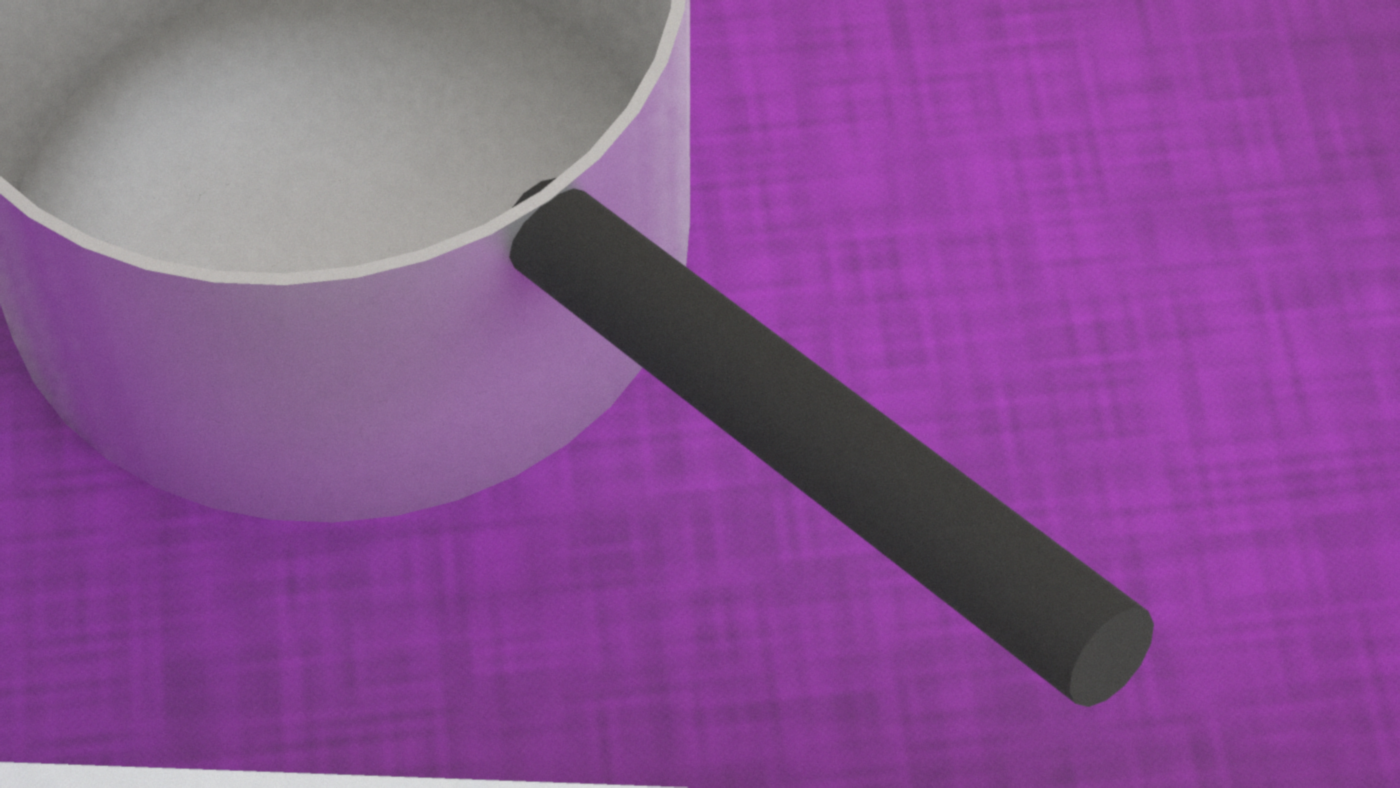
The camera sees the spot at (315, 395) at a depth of 83 cm.
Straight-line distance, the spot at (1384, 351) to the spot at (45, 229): 31 cm.
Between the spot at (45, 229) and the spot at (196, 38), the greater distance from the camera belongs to the spot at (196, 38).
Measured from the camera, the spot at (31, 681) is 85 cm away.
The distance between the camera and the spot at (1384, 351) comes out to 89 cm.
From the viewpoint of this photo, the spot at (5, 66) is 90 cm away.
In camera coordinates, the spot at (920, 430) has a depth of 88 cm.
